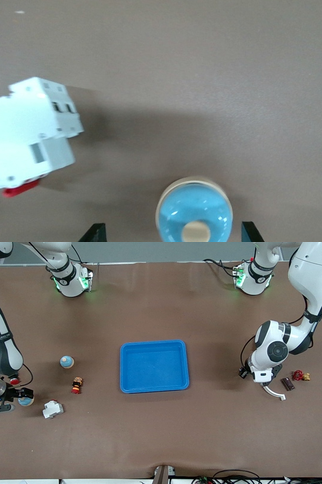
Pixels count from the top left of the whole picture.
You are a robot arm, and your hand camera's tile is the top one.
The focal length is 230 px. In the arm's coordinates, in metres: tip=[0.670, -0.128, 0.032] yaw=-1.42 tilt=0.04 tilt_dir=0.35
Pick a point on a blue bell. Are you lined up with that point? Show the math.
Blue bell: pixel (194, 218)
Spot straight below the gripper: (174, 222)
Gap right in the image ≈ 0.015 m
Gap up in the image ≈ 0.004 m
Image right, in the arm's axes = (cos(yaw), sin(yaw)) = (cos(-1.42), sin(-1.42)) = (0.150, -0.989)
Image up, in the arm's axes = (-sin(yaw), cos(yaw)) = (0.989, 0.150)
Move = gap right × image right + gap up × image up = 0.015 × (0.150, -0.989) + 0.004 × (0.989, 0.150) = (0.006, -0.014) m
Goal = tip + move = (0.670, -0.128) + (0.006, -0.014) = (0.676, -0.142) m
Length of the move = √(0.006² + (-0.014)²) = 0.015 m
Lined up (within 0.02 m)? 0.015 < 0.02, so yes
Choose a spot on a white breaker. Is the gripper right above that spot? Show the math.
White breaker: pixel (34, 135)
Spot straight below the gripper: (174, 222)
Gap right in the image ≈ -0.098 m
Gap up in the image ≈ 0.066 m
Image right, in the arm's axes = (cos(yaw), sin(yaw)) = (cos(-1.42), sin(-1.42)) = (0.150, -0.989)
Image up, in the arm's axes = (-sin(yaw), cos(yaw)) = (0.989, 0.150)
Move = gap right × image right + gap up × image up = -0.098 × (0.150, -0.989) + 0.066 × (0.989, 0.150) = (0.051, 0.107) m
Goal = tip + move = (0.670, -0.128) + (0.051, 0.107) = (0.721, -0.021) m
Length of the move = √(0.051² + 0.107²) = 0.119 m
Lined up (within 0.02 m)? 0.119 ≥ 0.02, so no
